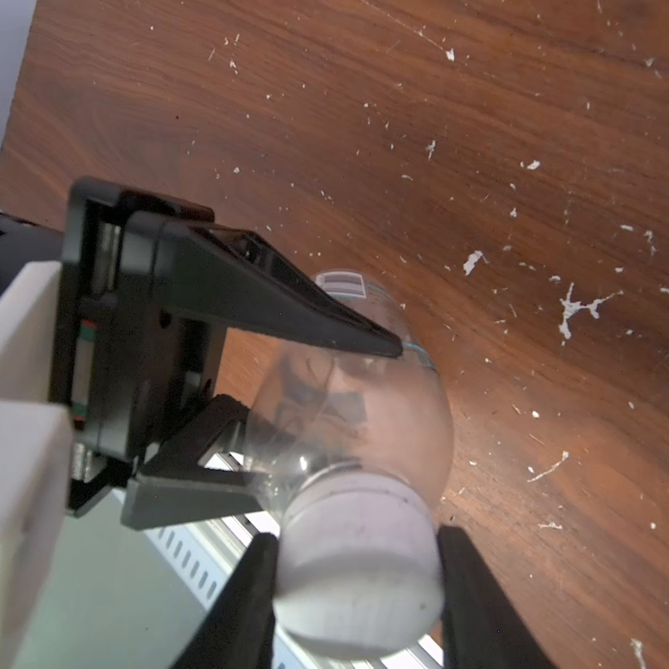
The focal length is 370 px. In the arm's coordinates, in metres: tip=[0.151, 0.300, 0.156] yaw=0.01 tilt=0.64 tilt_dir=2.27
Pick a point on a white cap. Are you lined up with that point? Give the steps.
White cap: pixel (358, 570)
Going straight down, the gripper lands at: (344, 550)
Error right in the picture ≈ 0.011 m
Error up in the picture ≈ 0.007 m (measured in the arm's xy plane; from this camera angle, the point appears below the landing spot)
Picture right, in the arm's axes = (cos(yaw), sin(yaw)) = (cos(0.01), sin(0.01)) = (1.000, 0.010)
Picture up, in the arm's axes = (-sin(yaw), cos(yaw)) = (-0.010, 1.000)
Move = error right × picture right + error up × picture up = 0.011 × (1.000, 0.010) + 0.007 × (-0.010, 1.000) = (0.011, 0.007) m
Goal = tip + move = (0.151, 0.300) + (0.011, 0.007) = (0.162, 0.307) m
Length of the move = √(0.011² + 0.007²) = 0.013 m
Lined up (within 0.02 m)? 0.013 < 0.02, so yes
